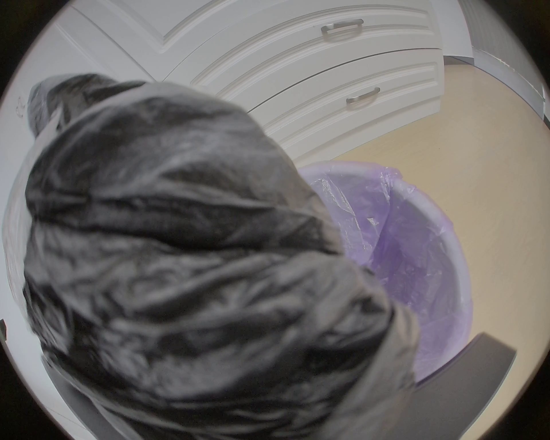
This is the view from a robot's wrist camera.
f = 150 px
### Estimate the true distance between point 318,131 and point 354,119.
11.5 centimetres

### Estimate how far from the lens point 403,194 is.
8.6 centimetres

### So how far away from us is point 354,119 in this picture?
33.8 centimetres

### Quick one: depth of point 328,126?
35.2 centimetres

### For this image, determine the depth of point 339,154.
43.8 centimetres

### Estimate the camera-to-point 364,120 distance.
34.1 centimetres

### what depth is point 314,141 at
38.4 centimetres

